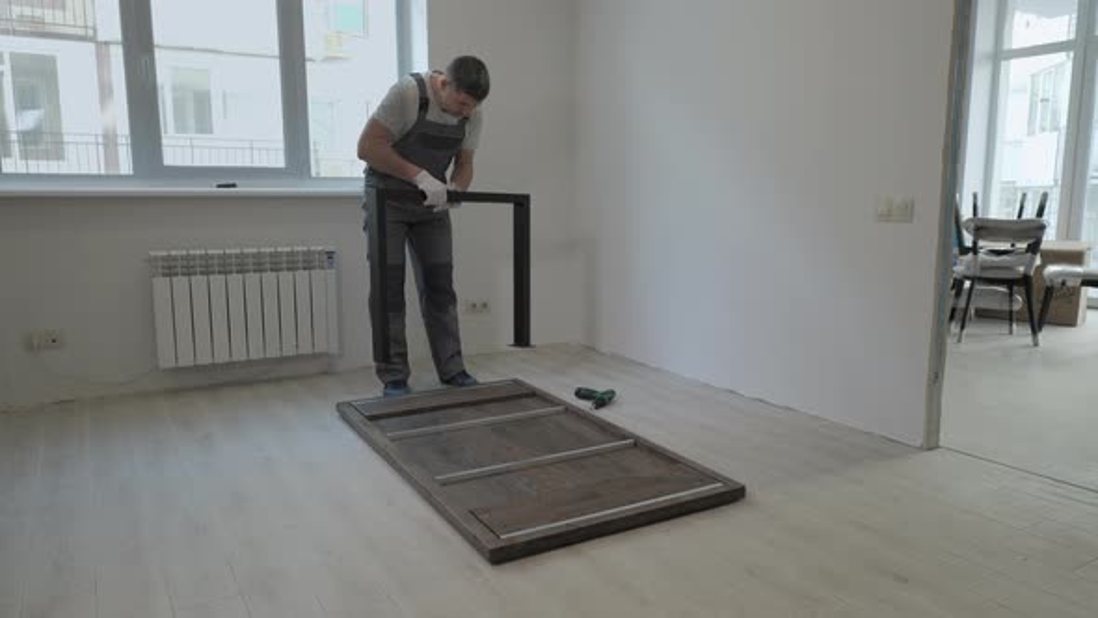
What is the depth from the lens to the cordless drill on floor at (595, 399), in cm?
327.1
